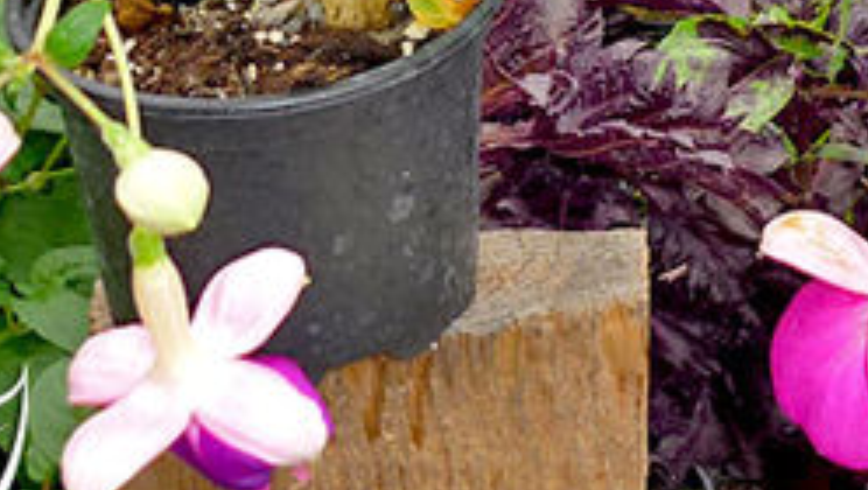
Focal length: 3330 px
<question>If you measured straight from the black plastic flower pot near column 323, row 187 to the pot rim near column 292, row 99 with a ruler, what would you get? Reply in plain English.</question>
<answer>From the black plastic flower pot near column 323, row 187 to the pot rim near column 292, row 99 it is 29 millimeters.</answer>
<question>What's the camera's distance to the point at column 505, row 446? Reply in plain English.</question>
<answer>The distance between the camera and the point at column 505, row 446 comes out to 868 millimeters.</answer>
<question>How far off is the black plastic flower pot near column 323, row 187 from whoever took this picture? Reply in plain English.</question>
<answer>The black plastic flower pot near column 323, row 187 is at a depth of 799 millimeters.</answer>
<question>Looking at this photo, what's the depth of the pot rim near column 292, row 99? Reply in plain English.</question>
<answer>The pot rim near column 292, row 99 appears at a camera distance of 781 millimeters.</answer>
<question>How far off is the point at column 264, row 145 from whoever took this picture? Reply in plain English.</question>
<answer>The point at column 264, row 145 is at a depth of 784 millimeters.</answer>
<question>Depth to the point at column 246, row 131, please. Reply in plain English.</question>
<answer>From the look of it, the point at column 246, row 131 is 780 millimeters from the camera.</answer>
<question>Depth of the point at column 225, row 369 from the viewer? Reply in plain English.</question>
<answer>The distance between the lens and the point at column 225, row 369 is 722 millimeters.</answer>
